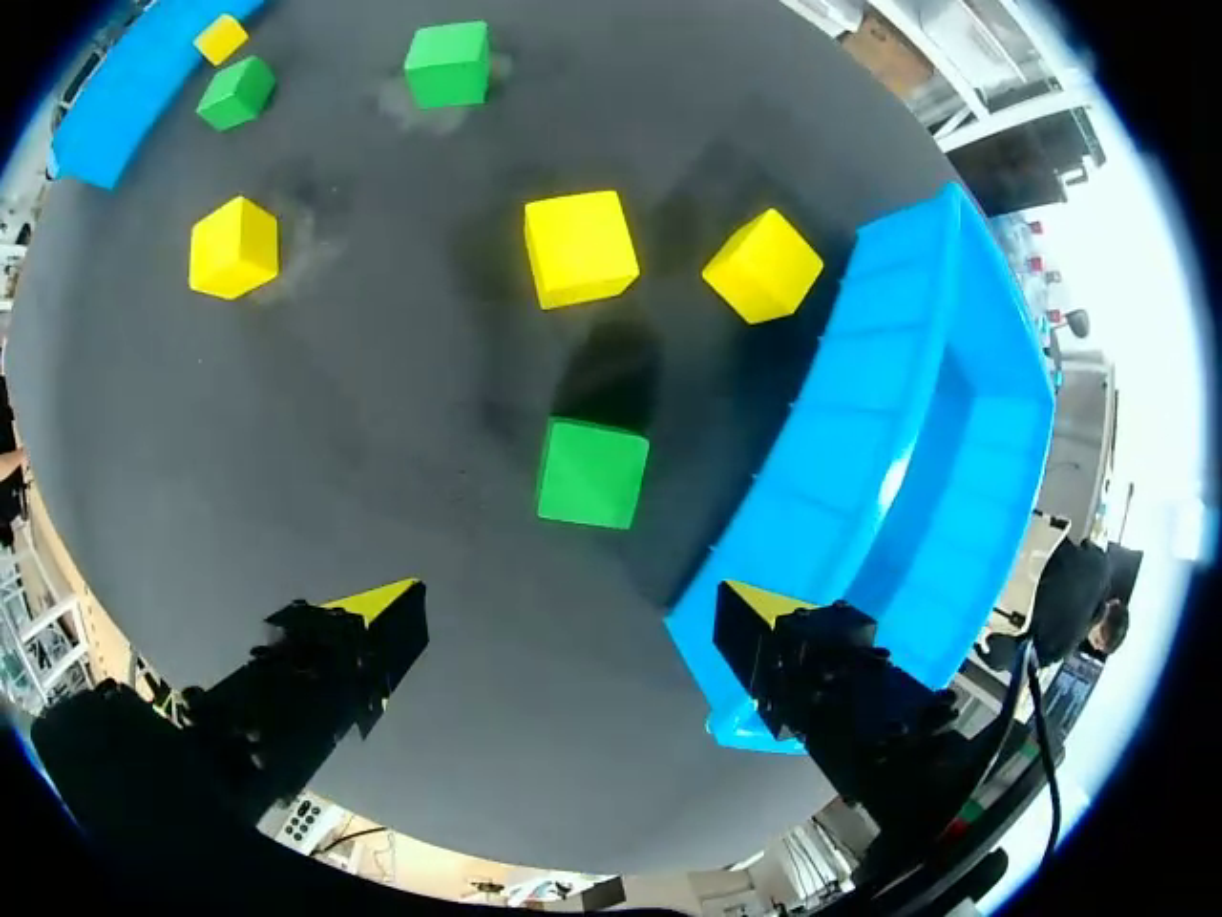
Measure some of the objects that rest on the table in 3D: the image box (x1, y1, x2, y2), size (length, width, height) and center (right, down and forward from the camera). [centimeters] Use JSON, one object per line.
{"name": "yellow cube", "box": [703, 208, 823, 325], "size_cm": [3.3, 3.2, 3.1], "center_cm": [5.4, -6.9, 13.1]}

